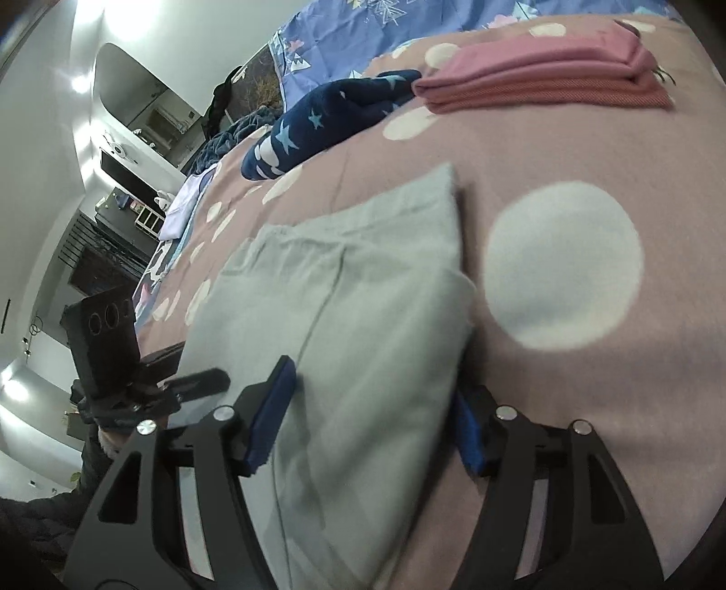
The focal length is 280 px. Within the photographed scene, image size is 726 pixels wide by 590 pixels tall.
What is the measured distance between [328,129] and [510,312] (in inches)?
13.69

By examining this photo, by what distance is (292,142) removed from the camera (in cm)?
38.4

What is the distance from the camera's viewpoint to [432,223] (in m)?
0.126

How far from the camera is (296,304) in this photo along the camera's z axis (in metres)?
0.154

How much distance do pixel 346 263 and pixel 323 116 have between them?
0.285 metres

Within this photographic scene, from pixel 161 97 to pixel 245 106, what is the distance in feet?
10.204

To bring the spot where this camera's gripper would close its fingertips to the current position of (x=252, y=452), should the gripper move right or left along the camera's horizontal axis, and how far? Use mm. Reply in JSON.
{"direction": "left", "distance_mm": 32}

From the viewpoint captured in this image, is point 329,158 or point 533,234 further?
point 329,158

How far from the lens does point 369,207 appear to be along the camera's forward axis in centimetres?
16.2

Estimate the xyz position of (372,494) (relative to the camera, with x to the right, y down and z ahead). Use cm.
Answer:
(0.3, 7.1, 7.7)

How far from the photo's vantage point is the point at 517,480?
4.5cm

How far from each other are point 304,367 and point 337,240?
7.5 cm

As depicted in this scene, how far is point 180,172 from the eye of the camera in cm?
256.9

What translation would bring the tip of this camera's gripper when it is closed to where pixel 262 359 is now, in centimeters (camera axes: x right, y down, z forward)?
(-5.8, 0.4, 1.9)

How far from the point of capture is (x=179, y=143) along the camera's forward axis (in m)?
2.838

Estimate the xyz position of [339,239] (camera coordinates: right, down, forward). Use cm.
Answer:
(-1.3, -2.8, 15.9)

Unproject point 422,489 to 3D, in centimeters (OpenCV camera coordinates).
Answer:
(2.1, 7.0, 7.7)

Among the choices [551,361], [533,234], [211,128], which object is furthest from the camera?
[211,128]

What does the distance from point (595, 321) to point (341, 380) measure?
9.7cm

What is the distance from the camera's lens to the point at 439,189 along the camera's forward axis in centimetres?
13.5

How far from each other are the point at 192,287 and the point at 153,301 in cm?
41.8

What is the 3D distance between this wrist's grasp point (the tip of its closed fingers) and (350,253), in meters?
0.057

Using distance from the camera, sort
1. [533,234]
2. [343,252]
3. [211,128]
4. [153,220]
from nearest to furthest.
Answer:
1. [533,234]
2. [343,252]
3. [211,128]
4. [153,220]

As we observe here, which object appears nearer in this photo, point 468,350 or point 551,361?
point 551,361

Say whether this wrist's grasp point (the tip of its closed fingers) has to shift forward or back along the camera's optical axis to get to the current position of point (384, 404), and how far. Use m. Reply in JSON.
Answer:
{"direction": "back", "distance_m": 0.041}

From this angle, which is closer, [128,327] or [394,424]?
[394,424]

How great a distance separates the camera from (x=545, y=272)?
8.7cm
